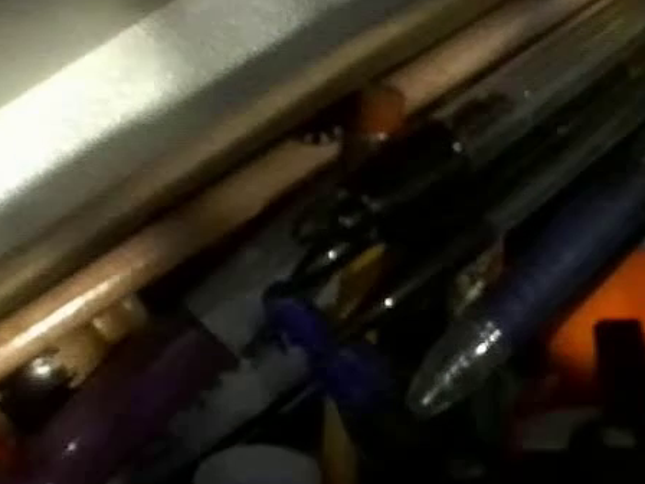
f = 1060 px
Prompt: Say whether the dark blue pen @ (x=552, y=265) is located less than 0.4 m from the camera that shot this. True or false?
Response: True

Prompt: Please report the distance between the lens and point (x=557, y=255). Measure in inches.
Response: Maybe 6.6 in.

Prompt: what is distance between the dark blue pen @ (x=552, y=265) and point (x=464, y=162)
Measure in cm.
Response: Best guess: 2.6 cm.

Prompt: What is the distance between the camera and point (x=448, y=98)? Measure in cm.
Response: Close to 16.8 cm.

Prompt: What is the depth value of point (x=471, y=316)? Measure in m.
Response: That's 0.164 m.

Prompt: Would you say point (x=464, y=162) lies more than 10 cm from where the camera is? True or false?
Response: True

